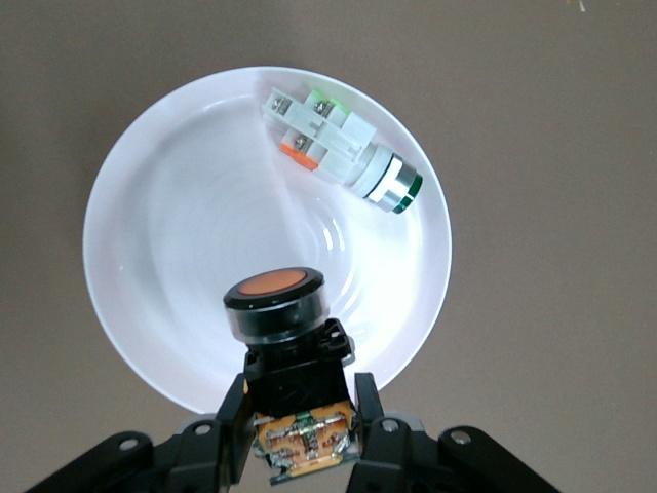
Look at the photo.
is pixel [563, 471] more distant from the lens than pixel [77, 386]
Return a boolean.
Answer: True
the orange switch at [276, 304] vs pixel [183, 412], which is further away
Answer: Pixel [183, 412].
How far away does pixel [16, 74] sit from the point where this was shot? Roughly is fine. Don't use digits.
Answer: One hundred ninety-one millimetres.
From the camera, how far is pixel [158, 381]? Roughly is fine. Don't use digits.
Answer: Two hundred seven millimetres.
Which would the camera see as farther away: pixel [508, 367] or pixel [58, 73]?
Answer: Pixel [508, 367].
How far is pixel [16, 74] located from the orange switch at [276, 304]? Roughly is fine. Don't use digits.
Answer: One hundred eighty-two millimetres.
